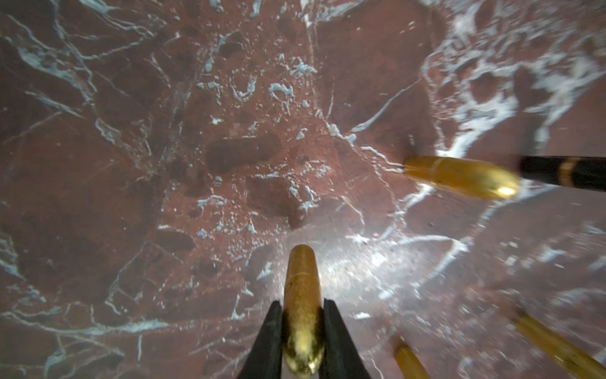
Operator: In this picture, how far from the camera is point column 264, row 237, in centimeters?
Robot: 16.5
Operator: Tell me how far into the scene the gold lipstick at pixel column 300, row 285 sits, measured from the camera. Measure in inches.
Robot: 4.0
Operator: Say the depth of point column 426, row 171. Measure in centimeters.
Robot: 14.1
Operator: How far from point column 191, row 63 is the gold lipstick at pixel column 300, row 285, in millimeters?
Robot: 145
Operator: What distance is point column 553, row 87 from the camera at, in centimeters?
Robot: 16.6
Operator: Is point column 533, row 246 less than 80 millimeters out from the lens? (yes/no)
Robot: no
